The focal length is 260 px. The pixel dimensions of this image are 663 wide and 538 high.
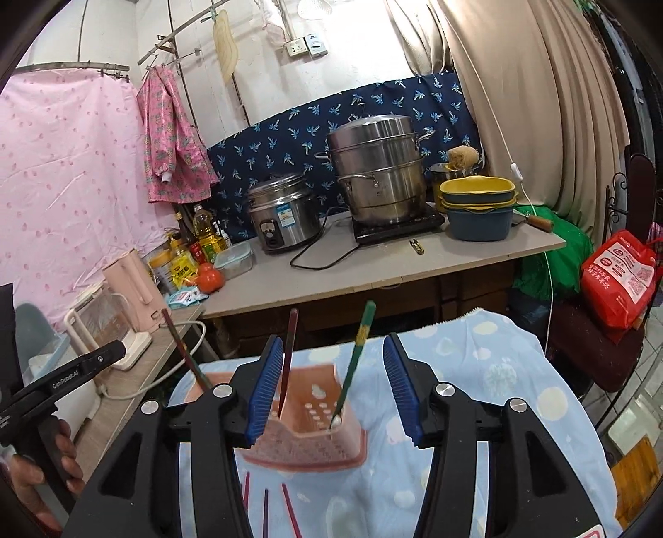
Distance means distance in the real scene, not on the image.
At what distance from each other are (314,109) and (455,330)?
37.97 inches

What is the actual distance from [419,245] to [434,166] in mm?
389

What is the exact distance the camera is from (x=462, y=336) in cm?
39.1

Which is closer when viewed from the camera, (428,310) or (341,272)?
(341,272)

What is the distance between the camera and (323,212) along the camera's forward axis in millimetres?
1161

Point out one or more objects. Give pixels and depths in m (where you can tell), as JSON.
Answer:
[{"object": "blue patterned cloth", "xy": [489, 381], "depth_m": 0.282}, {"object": "pink perforated utensil holder", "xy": [307, 431]}, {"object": "red bag", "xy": [618, 273]}, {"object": "dark red chopstick", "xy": [287, 356]}]

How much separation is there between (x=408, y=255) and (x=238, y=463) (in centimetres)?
60.1

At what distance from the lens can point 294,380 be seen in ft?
0.864

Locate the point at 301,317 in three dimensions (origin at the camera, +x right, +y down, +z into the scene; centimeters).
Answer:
(-9.7, 11.9, 78.3)

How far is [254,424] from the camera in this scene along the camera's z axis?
0.225ft

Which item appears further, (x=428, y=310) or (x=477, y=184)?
(x=428, y=310)

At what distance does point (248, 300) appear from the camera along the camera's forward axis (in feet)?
2.240

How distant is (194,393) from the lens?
0.851 ft

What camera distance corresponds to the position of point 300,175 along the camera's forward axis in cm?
86.1

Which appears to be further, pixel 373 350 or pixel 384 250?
pixel 384 250

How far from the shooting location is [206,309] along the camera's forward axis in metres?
0.710

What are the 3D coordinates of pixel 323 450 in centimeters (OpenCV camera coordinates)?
(-1.1, 19.0, 23.8)

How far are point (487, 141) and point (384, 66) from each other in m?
0.577
